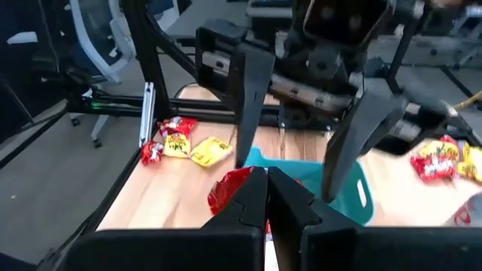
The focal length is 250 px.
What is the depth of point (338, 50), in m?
0.176
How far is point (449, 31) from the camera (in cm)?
283.4
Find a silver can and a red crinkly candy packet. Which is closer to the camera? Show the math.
Silver can: at (465, 218), depth ≈ 32.3 cm
Red crinkly candy packet: at (179, 124), depth ≈ 58.4 cm
Compare the depths: 32.3 < 58.4
Closer to the camera: silver can
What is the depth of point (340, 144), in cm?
14.9
